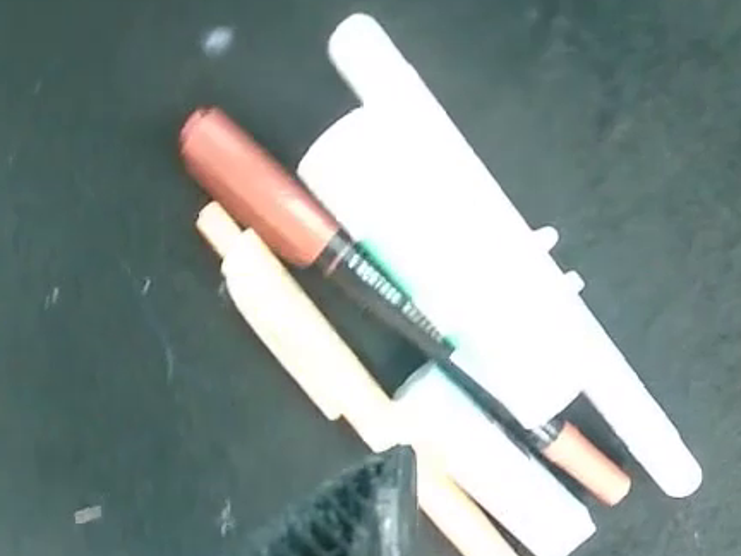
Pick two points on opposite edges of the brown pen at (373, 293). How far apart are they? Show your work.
Real size ≈ 14.0 cm
Endpoints: (184, 125), (608, 503)
Size in pixels = √((608 − 184)² + (503 − 125)²) = 568 px
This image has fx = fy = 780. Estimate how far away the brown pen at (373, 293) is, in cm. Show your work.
Depth = focal length × real size ÷ size in pixels = 780 × 14.0 ÷ 568 = 19.2 cm
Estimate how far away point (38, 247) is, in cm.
18.9
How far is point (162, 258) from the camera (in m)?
0.191
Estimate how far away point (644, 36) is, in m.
0.182
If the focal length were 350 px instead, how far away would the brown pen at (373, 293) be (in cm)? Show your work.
Depth = focal length × real size ÷ size in pixels = 350 × 14.0 ÷ 568 = 8.6 cm
